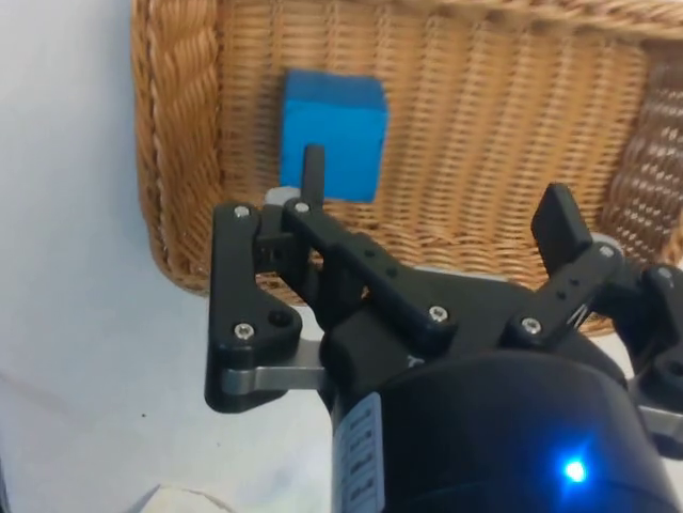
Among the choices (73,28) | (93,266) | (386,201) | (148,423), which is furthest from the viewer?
(148,423)

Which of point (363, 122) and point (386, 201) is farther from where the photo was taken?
point (386, 201)

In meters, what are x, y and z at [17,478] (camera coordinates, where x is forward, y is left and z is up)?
(0.561, 0.280, -0.180)

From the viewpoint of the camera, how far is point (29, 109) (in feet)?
1.221

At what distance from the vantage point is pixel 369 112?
305mm

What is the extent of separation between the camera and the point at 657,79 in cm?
35.1

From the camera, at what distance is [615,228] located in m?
0.394

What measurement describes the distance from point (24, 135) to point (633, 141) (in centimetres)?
35.2

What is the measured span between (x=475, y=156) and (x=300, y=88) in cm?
11.8

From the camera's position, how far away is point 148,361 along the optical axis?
0.486m

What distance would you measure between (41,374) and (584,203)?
0.404 meters

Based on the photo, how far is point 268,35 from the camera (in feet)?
1.105

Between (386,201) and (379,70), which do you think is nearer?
(379,70)

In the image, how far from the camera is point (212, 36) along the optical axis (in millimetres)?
334

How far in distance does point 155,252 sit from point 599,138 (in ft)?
0.854

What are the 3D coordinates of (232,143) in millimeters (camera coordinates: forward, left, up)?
(371, 64, 71)

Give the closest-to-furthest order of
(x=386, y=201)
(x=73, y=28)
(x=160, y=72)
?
(x=160, y=72) < (x=73, y=28) < (x=386, y=201)

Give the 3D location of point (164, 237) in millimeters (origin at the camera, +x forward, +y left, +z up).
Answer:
(351, 97, 16)

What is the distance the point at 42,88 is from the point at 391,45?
0.640ft

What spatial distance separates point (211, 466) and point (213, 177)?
28.4 cm

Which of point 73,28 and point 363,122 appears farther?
point 73,28

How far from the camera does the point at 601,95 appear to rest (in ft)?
1.185

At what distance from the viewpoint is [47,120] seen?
376 mm
